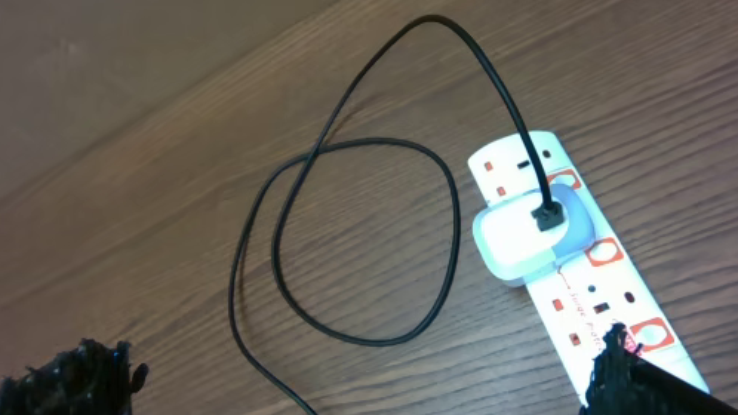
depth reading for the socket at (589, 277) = 0.30 meters
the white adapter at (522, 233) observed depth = 0.30 meters
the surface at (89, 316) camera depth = 0.50 meters
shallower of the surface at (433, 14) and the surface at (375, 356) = the surface at (375, 356)
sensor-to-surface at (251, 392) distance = 0.40 meters
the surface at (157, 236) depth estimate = 0.50 meters
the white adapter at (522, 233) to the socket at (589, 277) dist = 0.05 meters
